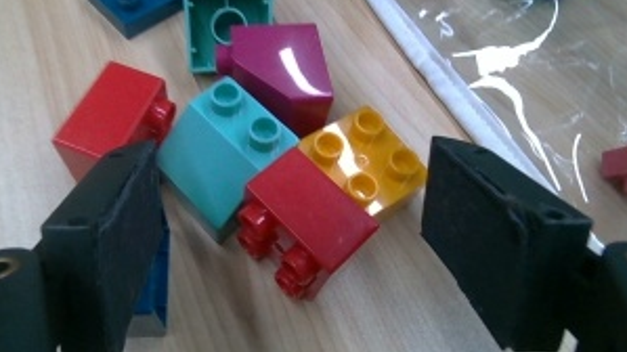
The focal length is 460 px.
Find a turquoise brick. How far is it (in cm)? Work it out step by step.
Pixel: (229, 139)
Edges: (185, 195), (263, 107)
Apparent span = sqrt((263 - 185)^2 + (195 - 107)^2) = 118 px
Physical span ≈ 3.5 cm
Depth = focal length * physical span / apparent span = 460 * 3.5 / 118 = 13.6 cm
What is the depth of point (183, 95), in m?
0.172
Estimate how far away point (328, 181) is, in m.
0.121
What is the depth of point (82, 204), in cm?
7.1
